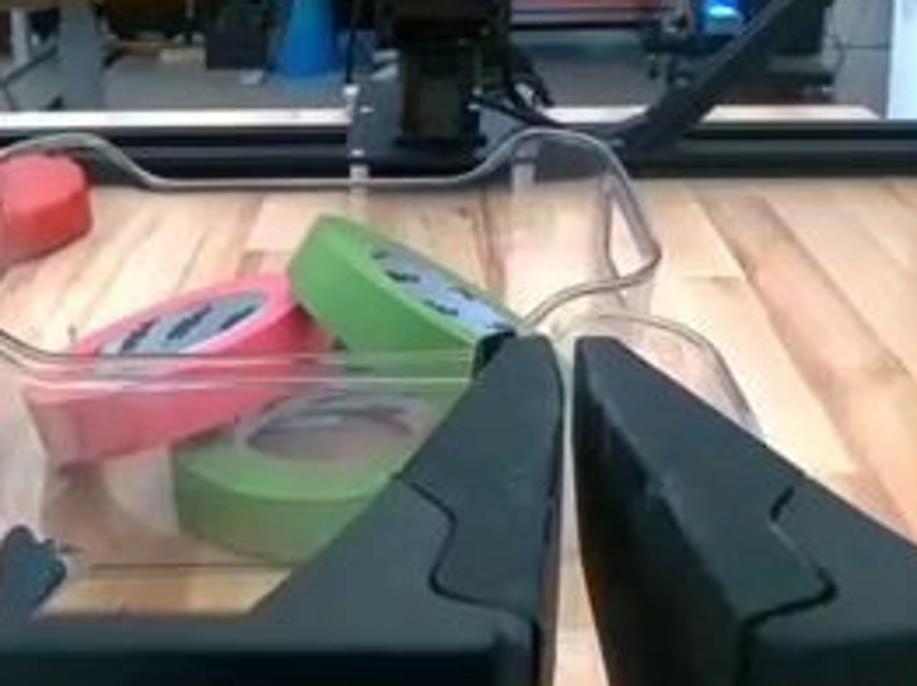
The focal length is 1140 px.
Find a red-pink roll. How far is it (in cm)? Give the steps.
Position in the image: (103, 418)
Endpoints: (36, 426), (309, 317)
Apparent span = sqrt((309 - 36)**2 + (426 - 317)**2) = 294 px
Real span ~ 10.4 cm
Distance = focal length * real span / apparent span = 1140 * 10.4 / 294 = 40.3 cm
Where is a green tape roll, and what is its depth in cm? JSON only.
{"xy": [383, 295], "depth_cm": 40.4}
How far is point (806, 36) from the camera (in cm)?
76.1
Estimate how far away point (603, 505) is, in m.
0.09
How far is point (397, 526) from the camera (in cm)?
6.9
